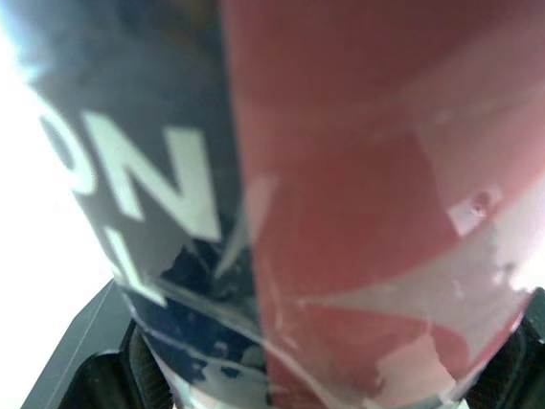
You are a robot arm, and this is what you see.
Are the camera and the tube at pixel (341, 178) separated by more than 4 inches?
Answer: no
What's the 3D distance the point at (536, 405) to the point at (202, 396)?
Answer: Around 2.2 inches.
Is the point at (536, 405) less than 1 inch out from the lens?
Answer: no
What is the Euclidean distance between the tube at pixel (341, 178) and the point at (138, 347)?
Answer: 1.8 inches
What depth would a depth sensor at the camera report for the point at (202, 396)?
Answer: The point at (202, 396) sits about 2.5 inches away.
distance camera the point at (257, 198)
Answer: It's roughly 1.7 inches from the lens.
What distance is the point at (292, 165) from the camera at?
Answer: It's 1.6 inches away.
